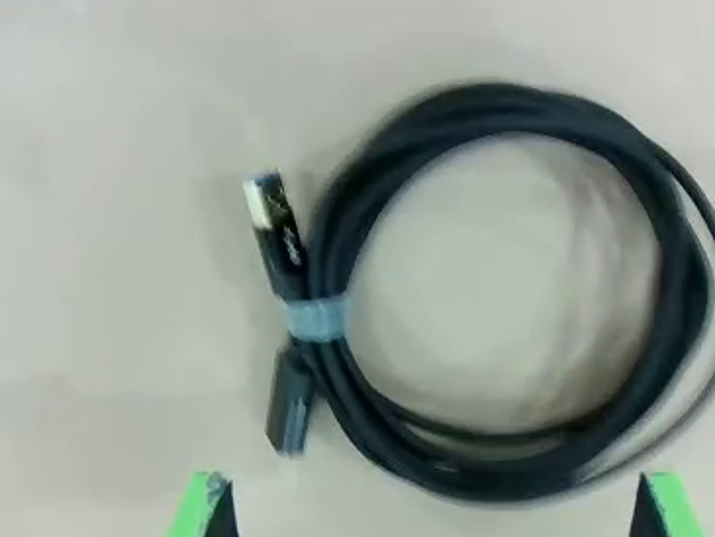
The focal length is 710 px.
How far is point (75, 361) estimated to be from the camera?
224mm

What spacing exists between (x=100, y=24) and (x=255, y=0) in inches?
1.90

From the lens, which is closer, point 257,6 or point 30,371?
point 257,6

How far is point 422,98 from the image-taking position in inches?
8.17

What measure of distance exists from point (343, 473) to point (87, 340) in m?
0.098

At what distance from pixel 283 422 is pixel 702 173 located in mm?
161

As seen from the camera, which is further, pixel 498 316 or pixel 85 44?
pixel 498 316

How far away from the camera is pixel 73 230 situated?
0.214m

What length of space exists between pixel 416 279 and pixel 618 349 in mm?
75

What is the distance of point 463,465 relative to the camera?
226 millimetres

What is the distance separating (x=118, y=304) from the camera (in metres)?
0.220

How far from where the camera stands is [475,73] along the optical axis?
207 mm

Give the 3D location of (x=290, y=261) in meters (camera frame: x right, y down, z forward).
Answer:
(-0.019, -0.002, 0.203)

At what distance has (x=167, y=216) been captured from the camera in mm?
214

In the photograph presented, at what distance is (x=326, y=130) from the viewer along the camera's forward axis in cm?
21.0

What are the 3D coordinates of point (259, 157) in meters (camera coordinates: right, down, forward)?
(-0.030, -0.034, 0.211)

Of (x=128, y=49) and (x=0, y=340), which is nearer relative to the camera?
(x=128, y=49)
